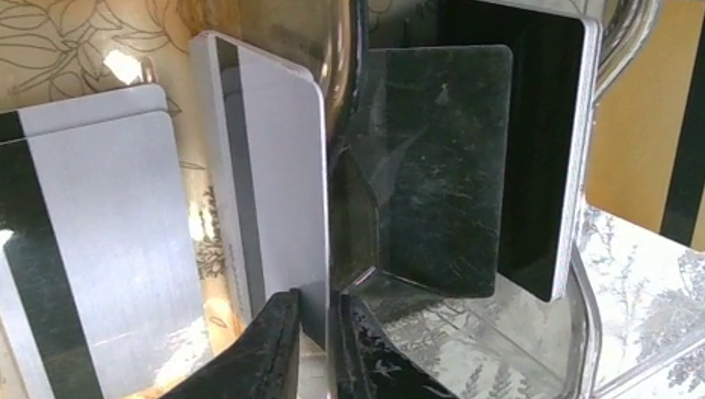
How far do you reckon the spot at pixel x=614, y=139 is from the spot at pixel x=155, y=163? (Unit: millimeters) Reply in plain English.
From the spot at pixel x=614, y=139 to the spot at pixel x=155, y=163 it is 177 millimeters.

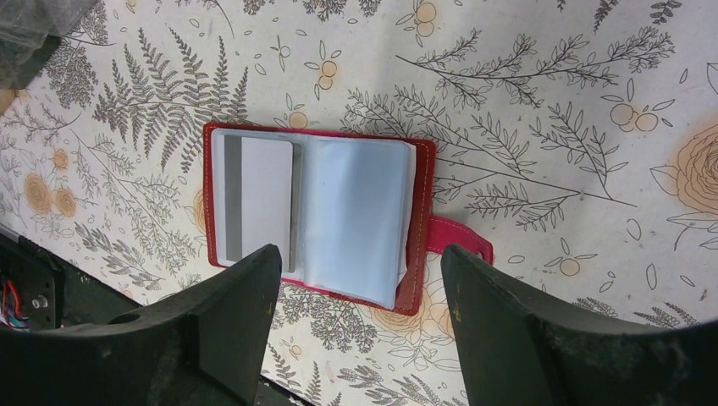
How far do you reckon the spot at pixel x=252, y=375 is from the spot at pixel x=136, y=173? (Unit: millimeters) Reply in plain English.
From the spot at pixel x=252, y=375 to the spot at pixel x=136, y=173 it is 243 millimeters.

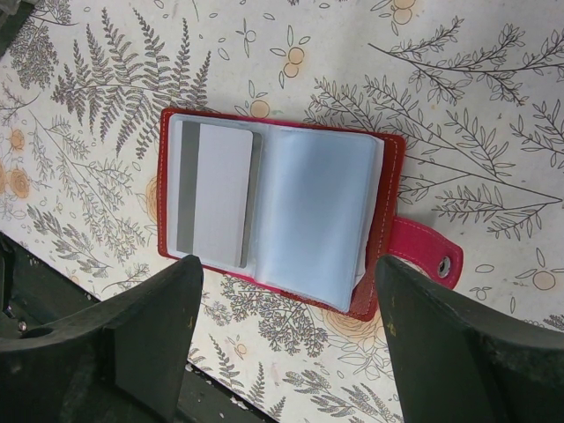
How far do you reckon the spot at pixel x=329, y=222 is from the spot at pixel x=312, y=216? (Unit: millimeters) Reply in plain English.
From the spot at pixel x=329, y=222 to the spot at pixel x=312, y=216 it is 10 millimeters.

